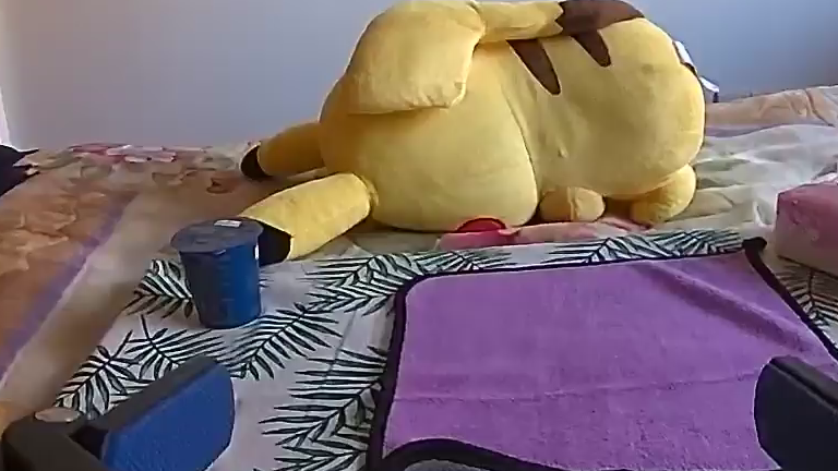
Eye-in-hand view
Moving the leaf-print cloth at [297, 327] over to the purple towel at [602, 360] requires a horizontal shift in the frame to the right.
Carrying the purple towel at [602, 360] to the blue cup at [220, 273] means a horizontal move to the left in the frame.
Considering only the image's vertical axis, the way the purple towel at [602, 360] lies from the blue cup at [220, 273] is down.
